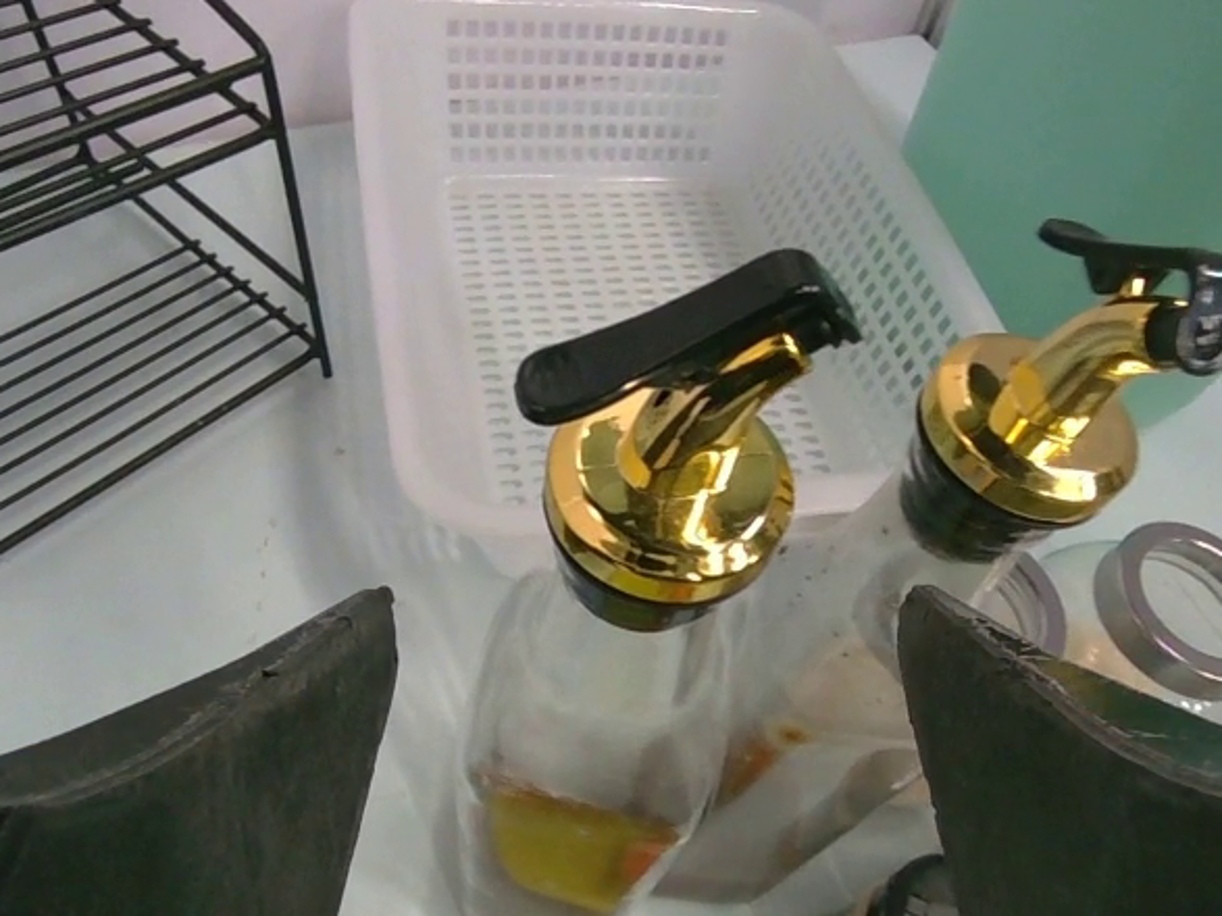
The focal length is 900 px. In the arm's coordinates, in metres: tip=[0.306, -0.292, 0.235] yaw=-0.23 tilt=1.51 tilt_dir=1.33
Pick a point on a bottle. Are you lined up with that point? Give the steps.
Bottle: at (596, 738)
Spot straight below the gripper: (646, 615)
Offset right in the picture ≈ -0.004 m
Offset up in the picture ≈ -0.009 m
Picture right, in the arm's axes = (cos(yaw), sin(yaw)) = (cos(-0.23), sin(-0.23)) = (0.974, -0.228)
Picture up, in the arm's axes = (-sin(yaw), cos(yaw)) = (0.228, 0.974)
Move = offset right * picture right + offset up * picture up = -0.004 * (0.974, -0.228) + (-0.009) * (0.228, 0.974) = (-0.006, -0.008) m
New position = tip + move = (0.306, -0.292) + (-0.006, -0.008) = (0.300, -0.300) m
Length of the move = sqrt((-0.006)^2 + (-0.008)^2) = 0.010 m
Lined up (within 0.02 m)? 0.010 < 0.02, so yes
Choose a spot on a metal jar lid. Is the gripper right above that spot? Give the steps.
Metal jar lid: at (1204, 675)
Spot straight below the gripper: (646, 615)
Offset right in the picture ≈ 0.221 m
Offset up in the picture ≈ 0.063 m, ignoring height (the point only appears below the landing spot because of the viewpoint)
Picture right, in the arm's axes = (cos(yaw), sin(yaw)) = (cos(-0.23), sin(-0.23)) = (0.974, -0.228)
Picture up, in the arm's axes = (-sin(yaw), cos(yaw)) = (0.228, 0.974)
Move = offset right * picture right + offset up * picture up = 0.221 * (0.974, -0.228) + 0.063 * (0.228, 0.974) = (0.230, 0.011) m
New position = tip + move = (0.306, -0.292) + (0.230, 0.011) = (0.536, -0.281) m
Length of the move = sqrt(0.230^2 + 0.011^2) = 0.230 m
Lined up (within 0.02 m)? 0.230 >= 0.02, so no
